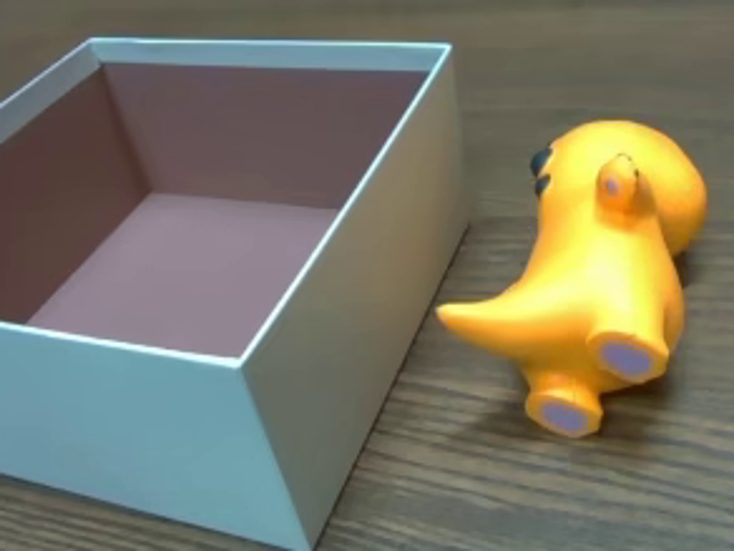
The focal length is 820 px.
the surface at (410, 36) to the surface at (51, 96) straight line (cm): 28.1
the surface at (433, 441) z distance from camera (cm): 29.9
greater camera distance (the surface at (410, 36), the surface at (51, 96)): surface at (410, 36)
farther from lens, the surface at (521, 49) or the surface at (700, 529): surface at (521, 49)
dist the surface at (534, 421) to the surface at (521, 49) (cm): 32.3
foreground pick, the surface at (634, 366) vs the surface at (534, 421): surface at (634, 366)
